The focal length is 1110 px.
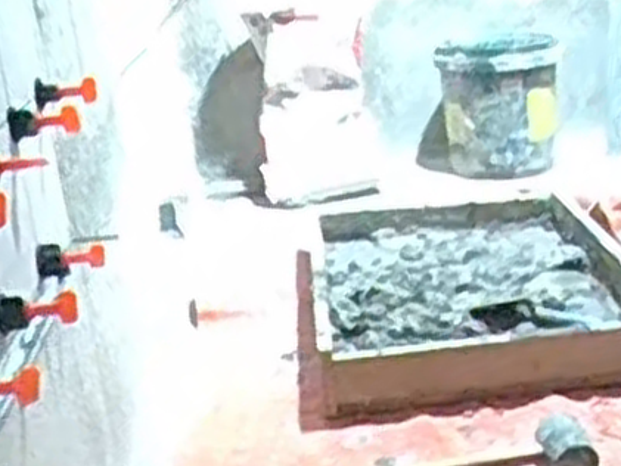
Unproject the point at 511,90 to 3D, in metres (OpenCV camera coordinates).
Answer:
(0.488, -0.347, 2.692)

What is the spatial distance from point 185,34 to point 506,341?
5.269 ft

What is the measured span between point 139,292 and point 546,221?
2.631 feet

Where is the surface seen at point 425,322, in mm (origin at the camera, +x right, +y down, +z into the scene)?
(175, 135, 1677)

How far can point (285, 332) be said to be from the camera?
6.334ft

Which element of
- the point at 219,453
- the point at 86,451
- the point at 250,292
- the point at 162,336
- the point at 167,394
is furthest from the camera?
the point at 250,292

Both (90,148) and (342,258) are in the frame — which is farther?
(342,258)

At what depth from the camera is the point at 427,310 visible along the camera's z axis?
1.713 m

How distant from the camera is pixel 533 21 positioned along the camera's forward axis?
2842mm

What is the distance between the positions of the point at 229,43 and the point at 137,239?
2.146 feet

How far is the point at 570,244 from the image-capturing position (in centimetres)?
202.5

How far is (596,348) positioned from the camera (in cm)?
155.8

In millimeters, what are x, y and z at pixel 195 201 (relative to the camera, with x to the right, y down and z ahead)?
(-274, -75, 2691)

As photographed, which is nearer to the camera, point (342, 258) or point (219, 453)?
point (219, 453)

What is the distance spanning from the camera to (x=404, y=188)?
2.793 m

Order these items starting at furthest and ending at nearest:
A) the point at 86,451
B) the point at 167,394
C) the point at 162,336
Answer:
the point at 162,336
the point at 167,394
the point at 86,451

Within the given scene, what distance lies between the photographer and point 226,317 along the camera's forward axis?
2.014m

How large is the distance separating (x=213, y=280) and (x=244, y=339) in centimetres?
28.6

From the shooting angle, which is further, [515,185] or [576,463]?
[515,185]

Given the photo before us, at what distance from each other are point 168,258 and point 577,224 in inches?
33.53

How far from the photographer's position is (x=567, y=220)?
7.052 feet

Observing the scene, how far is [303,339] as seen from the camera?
187.1 cm

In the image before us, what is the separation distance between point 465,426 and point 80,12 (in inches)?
30.24
